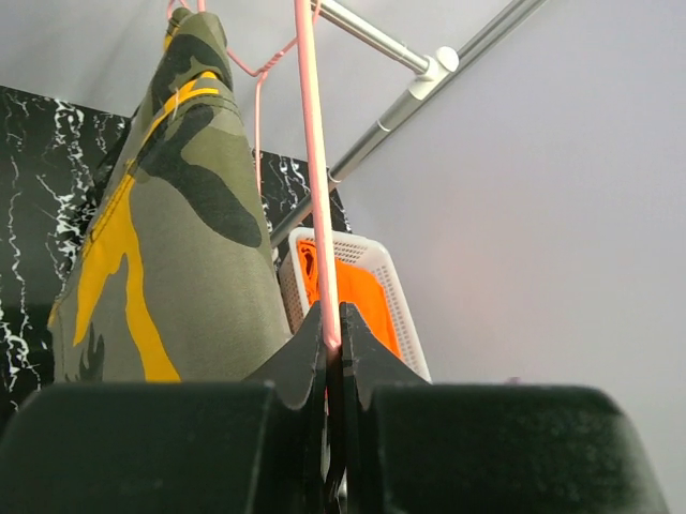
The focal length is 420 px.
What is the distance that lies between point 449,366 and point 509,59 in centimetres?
62.8

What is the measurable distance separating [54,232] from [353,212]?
2.148 feet

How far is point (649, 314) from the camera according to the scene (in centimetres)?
64.2

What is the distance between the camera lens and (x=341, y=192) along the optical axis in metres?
1.088

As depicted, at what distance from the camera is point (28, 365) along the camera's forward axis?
48.7 centimetres

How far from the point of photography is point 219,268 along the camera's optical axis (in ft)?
0.587

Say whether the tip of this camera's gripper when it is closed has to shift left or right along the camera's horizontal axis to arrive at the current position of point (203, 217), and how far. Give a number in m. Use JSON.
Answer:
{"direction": "left", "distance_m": 0.062}

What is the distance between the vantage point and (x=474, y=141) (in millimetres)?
854

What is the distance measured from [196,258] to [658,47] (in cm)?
79.3

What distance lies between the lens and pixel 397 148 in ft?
3.243

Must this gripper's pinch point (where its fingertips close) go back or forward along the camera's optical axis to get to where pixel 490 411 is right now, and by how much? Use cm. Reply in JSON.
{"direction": "back", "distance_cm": 11.6}

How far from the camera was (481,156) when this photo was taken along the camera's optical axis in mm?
841

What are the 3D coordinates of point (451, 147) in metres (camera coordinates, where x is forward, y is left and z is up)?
(0.889, -0.228, 0.242)

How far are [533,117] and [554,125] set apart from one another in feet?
0.149

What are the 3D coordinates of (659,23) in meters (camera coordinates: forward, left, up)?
(0.645, -0.490, 0.370)

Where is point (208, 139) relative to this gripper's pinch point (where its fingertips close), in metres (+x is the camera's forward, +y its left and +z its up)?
(0.058, 0.066, 0.080)

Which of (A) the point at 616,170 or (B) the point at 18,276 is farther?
(A) the point at 616,170

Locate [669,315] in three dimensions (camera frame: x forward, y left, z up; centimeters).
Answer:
(62.5, -49.1, -8.2)

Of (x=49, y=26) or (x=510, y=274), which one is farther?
(x=510, y=274)

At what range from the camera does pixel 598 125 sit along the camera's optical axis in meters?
0.698

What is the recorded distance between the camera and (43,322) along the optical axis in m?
0.516

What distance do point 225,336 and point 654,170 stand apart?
2.401 ft

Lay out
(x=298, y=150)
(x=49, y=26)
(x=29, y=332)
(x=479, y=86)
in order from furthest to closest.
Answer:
(x=298, y=150) > (x=479, y=86) > (x=49, y=26) > (x=29, y=332)

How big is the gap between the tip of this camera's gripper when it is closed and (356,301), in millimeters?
659

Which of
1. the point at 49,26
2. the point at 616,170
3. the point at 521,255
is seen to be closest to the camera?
the point at 49,26

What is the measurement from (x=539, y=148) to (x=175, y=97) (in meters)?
0.713

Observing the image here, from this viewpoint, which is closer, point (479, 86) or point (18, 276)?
point (18, 276)
